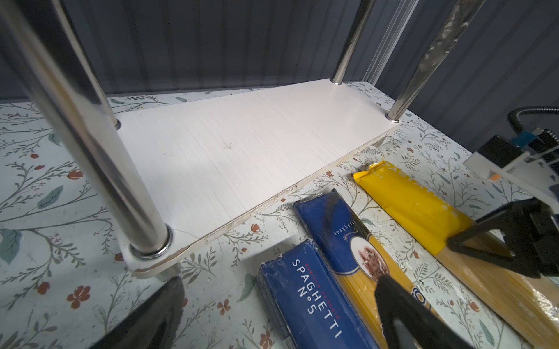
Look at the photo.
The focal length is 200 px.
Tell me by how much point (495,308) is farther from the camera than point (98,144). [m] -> It's 0.166 meters farther away.
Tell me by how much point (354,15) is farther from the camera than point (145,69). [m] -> It's 0.168 meters farther away.
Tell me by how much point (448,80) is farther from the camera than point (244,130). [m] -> It's 0.320 meters farther away.
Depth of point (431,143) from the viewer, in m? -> Depth: 0.527 meters.
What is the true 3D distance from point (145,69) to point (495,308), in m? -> roughly 0.679 meters
